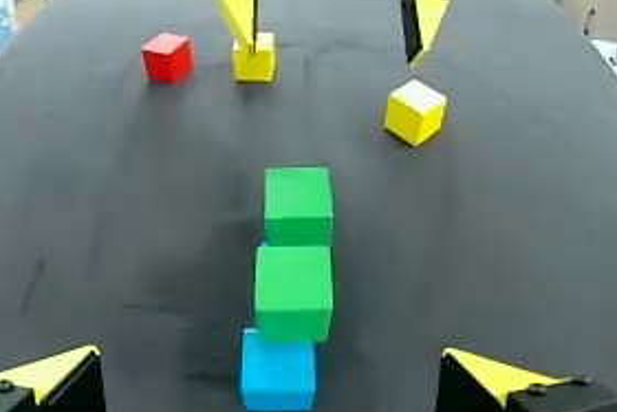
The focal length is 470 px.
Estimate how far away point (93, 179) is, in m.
0.31
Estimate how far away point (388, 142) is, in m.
0.32
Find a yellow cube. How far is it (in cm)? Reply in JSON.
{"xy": [415, 109], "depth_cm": 30.1}
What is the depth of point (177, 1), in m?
0.51
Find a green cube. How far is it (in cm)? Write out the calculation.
Position in the image: (294, 276)
Opposite edges: (291, 339), (295, 247)
Apparent size = √((295 - 291)² + (339 - 247)²) = 92 px
Actual size ≈ 3.9 cm
Distance = focal length · actual size / apparent size = 470 · 3.9 / 92 = 19.9 cm
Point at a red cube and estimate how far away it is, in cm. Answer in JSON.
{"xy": [166, 53], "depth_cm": 36.4}
